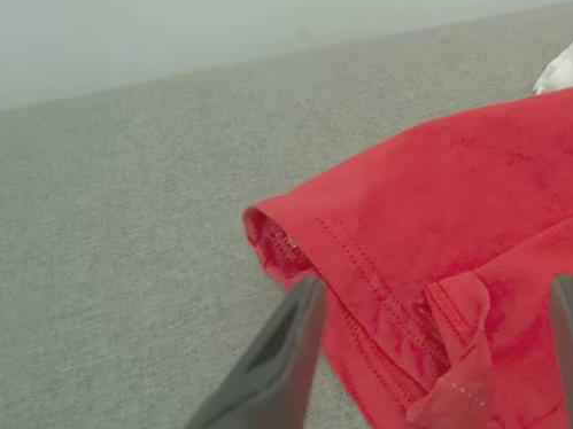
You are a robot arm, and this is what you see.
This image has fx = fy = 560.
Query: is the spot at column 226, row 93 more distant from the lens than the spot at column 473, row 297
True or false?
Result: true
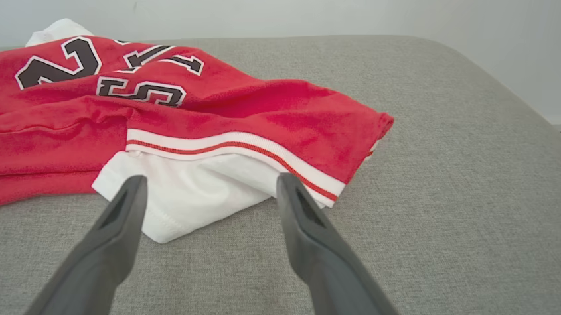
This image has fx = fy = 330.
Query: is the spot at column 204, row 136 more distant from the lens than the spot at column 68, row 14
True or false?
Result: false
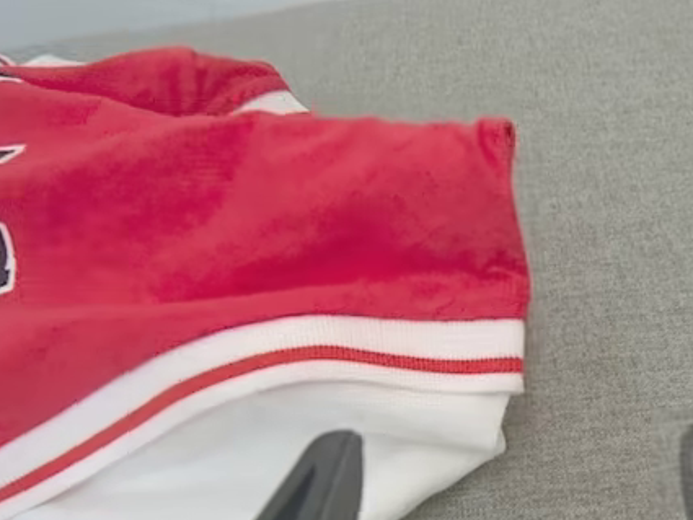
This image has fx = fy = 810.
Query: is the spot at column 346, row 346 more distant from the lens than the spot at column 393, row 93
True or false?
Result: false
